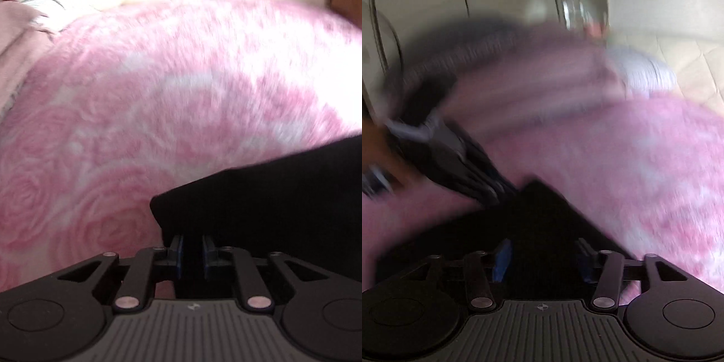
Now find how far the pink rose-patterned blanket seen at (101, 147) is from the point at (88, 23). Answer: 0.350m.
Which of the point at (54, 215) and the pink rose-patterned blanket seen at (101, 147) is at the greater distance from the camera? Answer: The pink rose-patterned blanket seen at (101, 147).
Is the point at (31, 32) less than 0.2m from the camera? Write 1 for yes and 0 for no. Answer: 0
